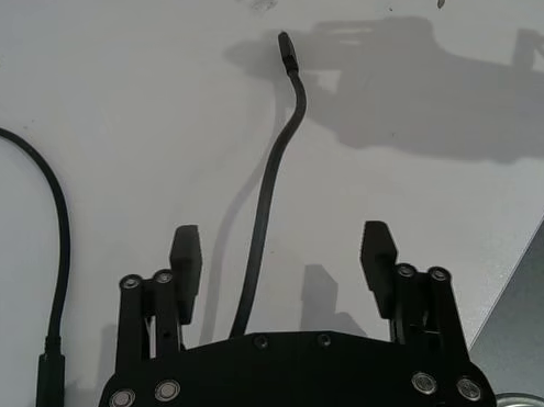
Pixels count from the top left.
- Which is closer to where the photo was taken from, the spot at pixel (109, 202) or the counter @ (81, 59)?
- The spot at pixel (109, 202) is closer to the camera.
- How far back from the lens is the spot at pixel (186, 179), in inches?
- 9.2 in or so.
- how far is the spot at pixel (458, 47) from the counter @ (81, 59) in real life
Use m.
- Around 0.238 m.
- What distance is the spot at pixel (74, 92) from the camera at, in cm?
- It's 27.4 cm away.
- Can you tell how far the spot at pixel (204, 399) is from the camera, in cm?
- 9.6 cm or so.
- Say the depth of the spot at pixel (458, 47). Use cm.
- It's roughly 25.9 cm from the lens.
